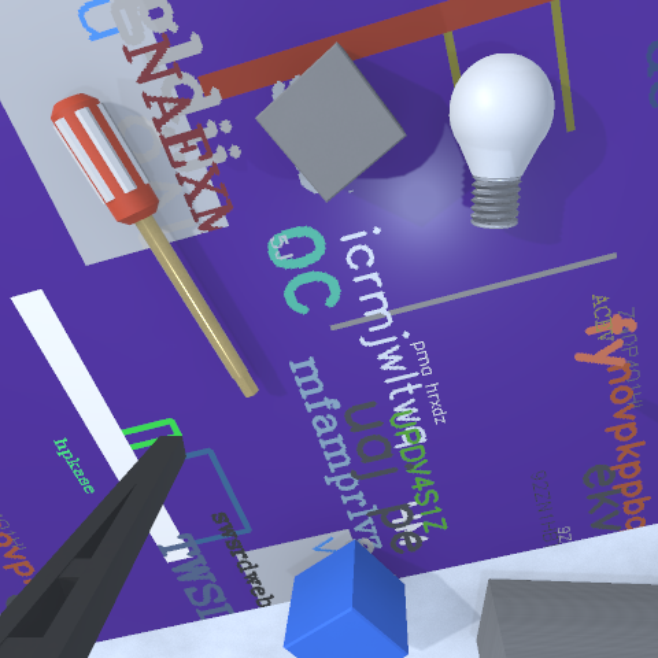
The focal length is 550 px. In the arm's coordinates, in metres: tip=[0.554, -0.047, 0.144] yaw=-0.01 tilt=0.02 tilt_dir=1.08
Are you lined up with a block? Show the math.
Block: at (331, 124)
Going straight down, the gripper lands at: (405, 236)
Error right in the image ≈ -0.025 m
Error up in the image ≈ 0.043 m
Image right, in the arm's axes = (cos(yaw), sin(yaw)) = (cos(-0.01), sin(-0.01)) = (1.000, -0.010)
Image up, in the arm's axes = (-sin(yaw), cos(yaw)) = (0.010, 1.000)
Move = error right × image right + error up × image up = -0.025 × (1.000, -0.010) + 0.043 × (0.010, 1.000) = (-0.025, 0.043) m
New position = tip + move = (0.554, -0.047) + (-0.025, 0.043) = (0.529, -0.004) m
Distance to move = √((-0.025)² + 0.043²) = 0.050 m
Lined up (within 0.02 m)? 0.050 ≥ 0.02, so no
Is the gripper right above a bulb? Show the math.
Bulb: at (501, 130)
Going straight down, the gripper lands at: (405, 236)
Error right in the image ≈ 0.027 m
Error up in the image ≈ 0.041 m
Image right, in the arm's axes = (cos(yaw), sin(yaw)) = (cos(-0.01), sin(-0.01)) = (1.000, -0.010)
Image up, in the arm's axes = (-sin(yaw), cos(yaw)) = (0.010, 1.000)
Move = error right × image right + error up × image up = 0.027 × (1.000, -0.010) + 0.041 × (0.010, 1.000) = (0.027, 0.041) m
New position = tip + move = (0.554, -0.047) + (0.027, 0.041) = (0.581, -0.006) m
Distance to move = √(0.027² + 0.041²) = 0.049 m
Lined up (within 0.02 m)? 0.049 ≥ 0.02, so no
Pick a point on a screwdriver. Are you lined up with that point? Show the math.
Screwdriver: at (136, 206)
Going straight down, the gripper lands at: (405, 236)
Error right in the image ≈ -0.095 m
Error up in the image ≈ 0.015 m
Image right, in the arm's axes = (cos(yaw), sin(yaw)) = (cos(-0.01), sin(-0.01)) = (1.000, -0.010)
Image up, in the arm's axes = (-sin(yaw), cos(yaw)) = (0.010, 1.000)
Move = error right × image right + error up × image up = -0.095 × (1.000, -0.010) + 0.015 × (0.010, 1.000) = (-0.095, 0.016) m
New position = tip + move = (0.554, -0.047) + (-0.095, 0.016) = (0.459, -0.031) m
Distance to move = √((-0.095)² + 0.016²) = 0.096 m
Lined up (within 0.02 m)? 0.096 ≥ 0.02, so no
